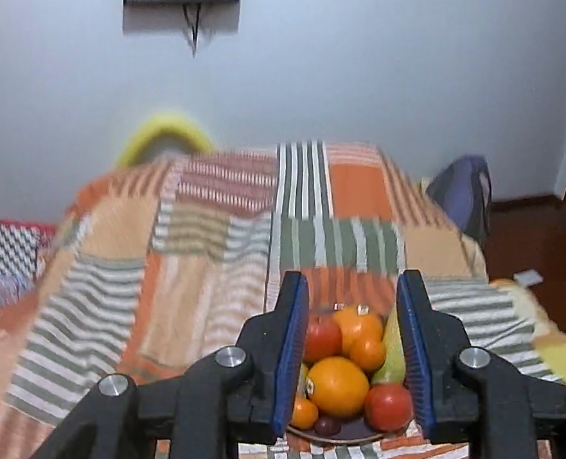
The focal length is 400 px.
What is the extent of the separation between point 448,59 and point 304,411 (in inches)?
61.08

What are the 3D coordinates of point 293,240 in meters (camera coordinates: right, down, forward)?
(0.017, 0.017, 0.627)

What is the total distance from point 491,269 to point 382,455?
4.771 ft

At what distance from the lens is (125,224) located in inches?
23.86

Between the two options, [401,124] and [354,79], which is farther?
[401,124]

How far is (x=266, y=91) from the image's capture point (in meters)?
1.382

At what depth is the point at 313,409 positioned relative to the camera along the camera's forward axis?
1.137 ft

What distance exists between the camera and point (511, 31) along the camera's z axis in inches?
55.28

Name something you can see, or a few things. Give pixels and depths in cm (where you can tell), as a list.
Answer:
- red tomato-like fruit (389, 407): 32.6 cm
- bed (200, 282): 54.4 cm
- large orange (338, 386): 35.0 cm
- green pear-like fruit (394, 358)

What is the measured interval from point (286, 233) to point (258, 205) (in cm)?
8.2

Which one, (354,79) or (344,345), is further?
(354,79)

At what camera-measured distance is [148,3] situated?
42.73 inches

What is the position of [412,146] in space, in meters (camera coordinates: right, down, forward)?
(0.560, -0.358, 1.620)

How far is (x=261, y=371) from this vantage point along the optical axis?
0.270 feet

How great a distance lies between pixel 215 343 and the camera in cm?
44.4

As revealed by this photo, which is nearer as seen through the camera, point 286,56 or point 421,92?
point 286,56

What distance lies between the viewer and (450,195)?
1.527 m

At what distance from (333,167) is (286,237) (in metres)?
0.235
